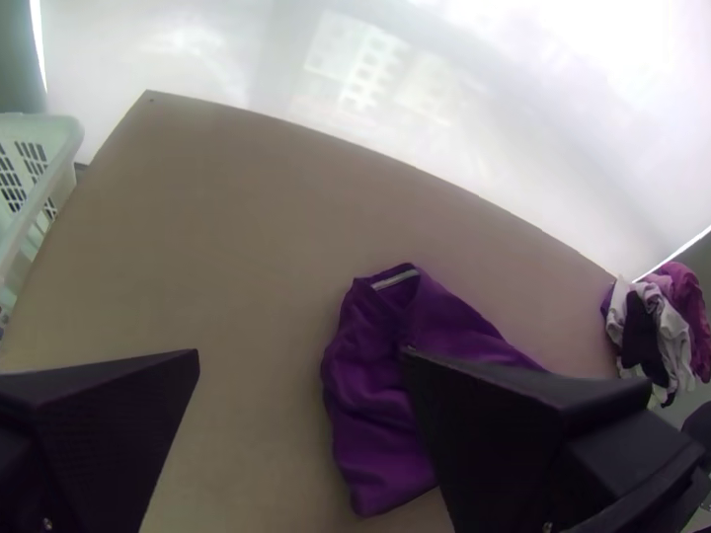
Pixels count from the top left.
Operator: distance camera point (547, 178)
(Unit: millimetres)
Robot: Depth: 745 mm.
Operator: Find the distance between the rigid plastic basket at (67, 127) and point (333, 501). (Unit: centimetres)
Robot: Looks like 52.9 cm.
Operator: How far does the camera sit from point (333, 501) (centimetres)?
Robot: 26.6 cm or so.
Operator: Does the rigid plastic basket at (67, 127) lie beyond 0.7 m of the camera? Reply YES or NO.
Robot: NO
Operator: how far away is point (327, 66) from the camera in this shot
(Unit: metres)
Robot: Maybe 0.557 m.
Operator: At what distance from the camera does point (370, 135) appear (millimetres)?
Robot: Looks like 680 mm.
